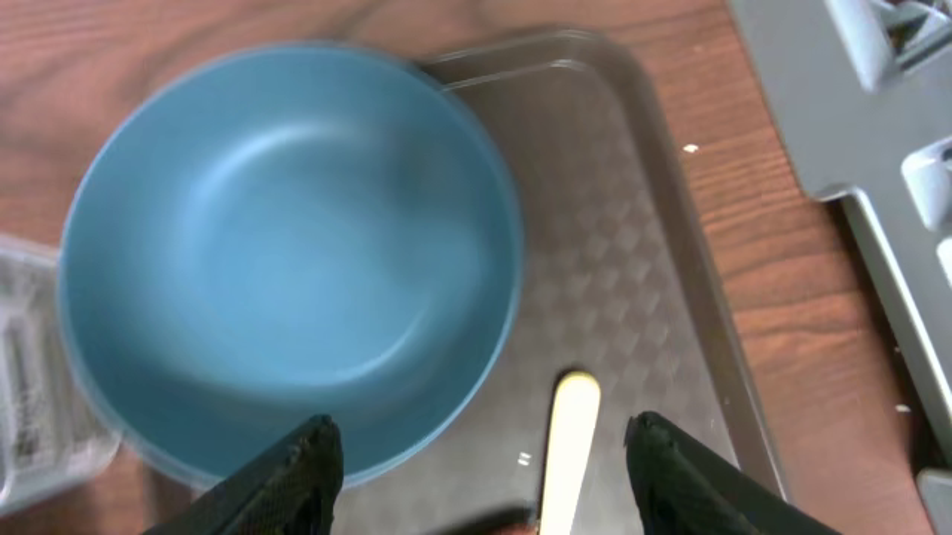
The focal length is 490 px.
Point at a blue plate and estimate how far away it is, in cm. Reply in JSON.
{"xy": [292, 265], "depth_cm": 26.2}
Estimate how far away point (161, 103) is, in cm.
23.3
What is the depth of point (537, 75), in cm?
28.4
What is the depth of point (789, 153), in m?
0.277
